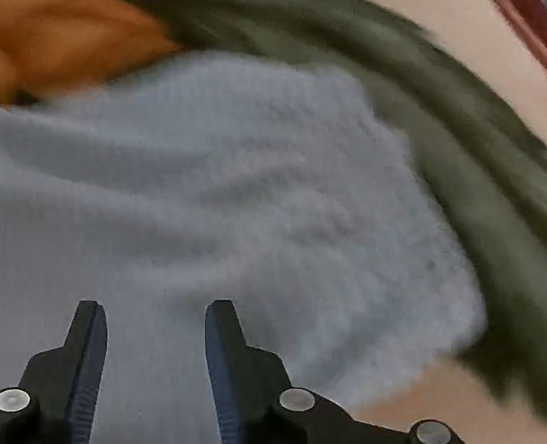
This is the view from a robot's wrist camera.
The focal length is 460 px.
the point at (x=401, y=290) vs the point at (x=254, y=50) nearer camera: The point at (x=401, y=290)
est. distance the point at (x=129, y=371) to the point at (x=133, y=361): 0.4 cm
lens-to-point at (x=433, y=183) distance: 21.3 cm
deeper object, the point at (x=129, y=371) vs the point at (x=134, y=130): The point at (x=134, y=130)
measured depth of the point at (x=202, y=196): 18.1 cm
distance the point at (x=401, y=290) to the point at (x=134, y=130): 13.0 cm
